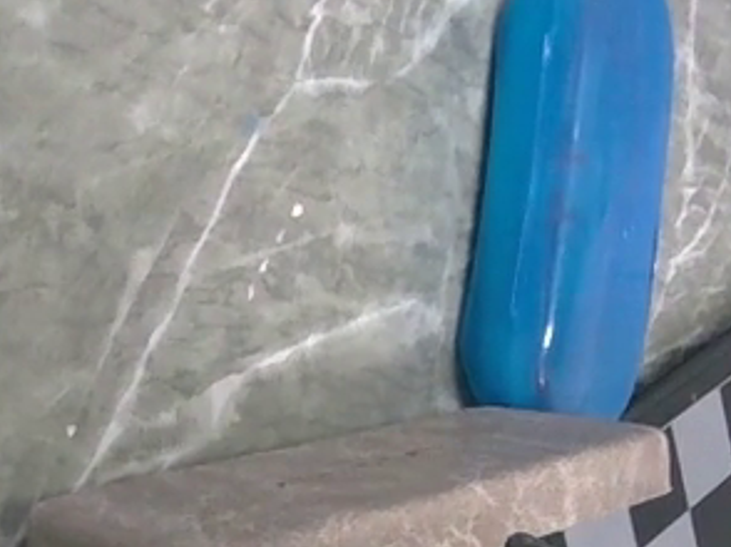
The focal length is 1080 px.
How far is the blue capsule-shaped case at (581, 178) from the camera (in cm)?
35.8
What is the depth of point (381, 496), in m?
0.227
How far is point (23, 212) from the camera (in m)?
0.258
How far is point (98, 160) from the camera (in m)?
0.270
